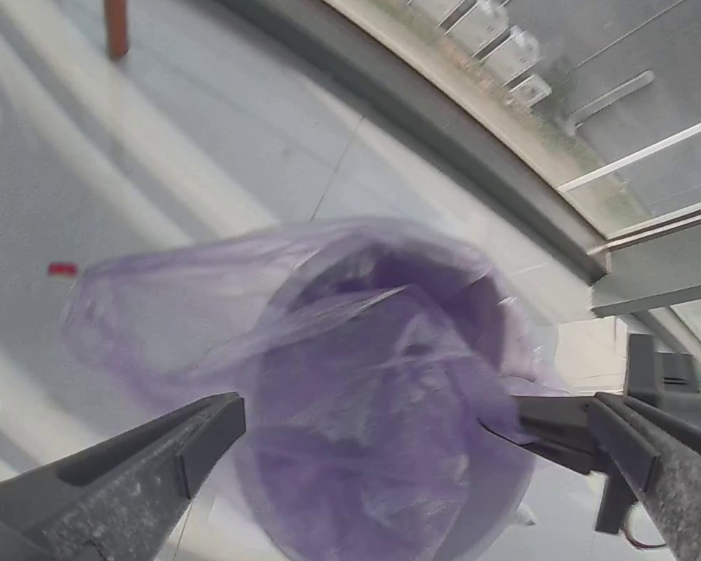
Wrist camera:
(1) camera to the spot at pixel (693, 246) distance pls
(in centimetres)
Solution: 54.3 cm
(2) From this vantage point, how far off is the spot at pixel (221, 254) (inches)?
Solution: 15.9 in
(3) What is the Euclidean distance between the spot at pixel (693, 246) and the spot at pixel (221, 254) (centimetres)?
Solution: 82.9 cm
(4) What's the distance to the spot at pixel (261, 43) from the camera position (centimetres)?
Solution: 47.0 cm
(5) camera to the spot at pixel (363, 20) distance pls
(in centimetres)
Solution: 47.8 cm
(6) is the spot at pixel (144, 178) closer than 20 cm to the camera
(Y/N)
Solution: N
